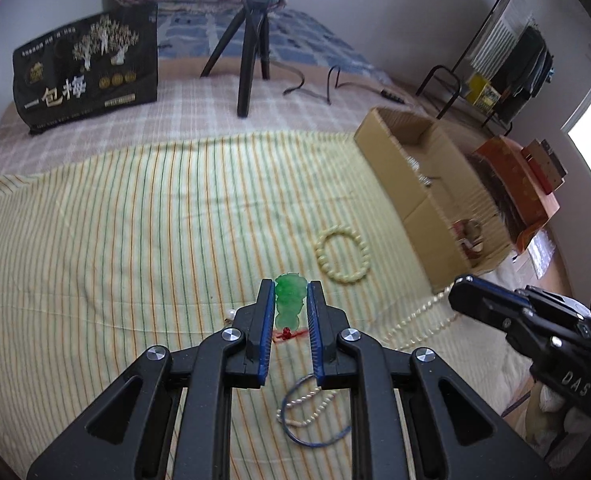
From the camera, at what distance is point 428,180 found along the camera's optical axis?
324 millimetres

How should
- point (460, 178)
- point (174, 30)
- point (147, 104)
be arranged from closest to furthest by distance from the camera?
1. point (147, 104)
2. point (460, 178)
3. point (174, 30)

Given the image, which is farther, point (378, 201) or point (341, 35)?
point (341, 35)

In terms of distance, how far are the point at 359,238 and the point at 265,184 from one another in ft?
0.375

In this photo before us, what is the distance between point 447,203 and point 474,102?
203.6 centimetres

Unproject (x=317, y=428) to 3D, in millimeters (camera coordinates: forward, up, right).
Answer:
(158, -157, 19)

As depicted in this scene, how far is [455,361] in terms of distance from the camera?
22.0 centimetres

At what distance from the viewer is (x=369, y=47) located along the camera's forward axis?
1.346 meters

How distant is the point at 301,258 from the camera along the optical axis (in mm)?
225

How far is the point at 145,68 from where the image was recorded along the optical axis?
0.220 m

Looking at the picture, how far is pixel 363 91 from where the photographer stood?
0.458 meters

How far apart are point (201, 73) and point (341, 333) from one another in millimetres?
441

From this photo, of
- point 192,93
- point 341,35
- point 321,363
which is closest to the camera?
point 321,363

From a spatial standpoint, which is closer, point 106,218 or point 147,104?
point 106,218

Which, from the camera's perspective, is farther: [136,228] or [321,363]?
[136,228]

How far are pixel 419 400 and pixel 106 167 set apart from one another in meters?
0.310

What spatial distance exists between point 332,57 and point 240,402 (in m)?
0.814

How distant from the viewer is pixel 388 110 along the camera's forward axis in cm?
30.7

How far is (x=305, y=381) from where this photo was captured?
17.6 cm

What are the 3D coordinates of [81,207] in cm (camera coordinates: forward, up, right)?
(17.2, 2.8, -21.1)

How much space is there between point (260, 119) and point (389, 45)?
1843 millimetres

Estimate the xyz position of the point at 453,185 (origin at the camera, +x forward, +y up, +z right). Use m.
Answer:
(0.351, 0.089, 0.272)

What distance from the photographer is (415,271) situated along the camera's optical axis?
0.260 m
